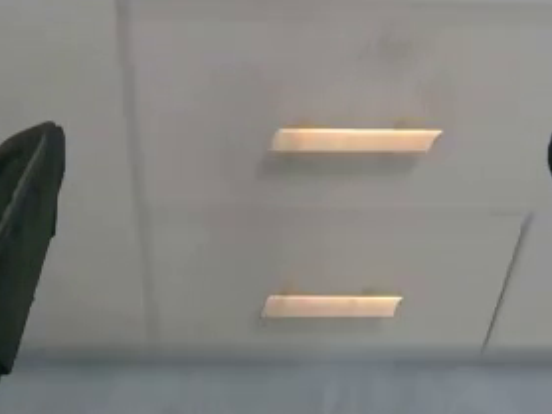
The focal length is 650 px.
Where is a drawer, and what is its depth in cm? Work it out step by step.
Location: (238, 256)
Opposite edges: (154, 278), (501, 281)
Apparent span = √((501 − 154)² + (281 − 278)²) = 347 px
Actual span ≈ 40.1 cm
Distance from the camera = focal length × actual span ÷ apparent span = 650 × 40.1 ÷ 347 = 75.1 cm
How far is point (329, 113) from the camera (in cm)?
60.6
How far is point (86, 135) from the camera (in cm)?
61.8
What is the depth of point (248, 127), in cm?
61.3
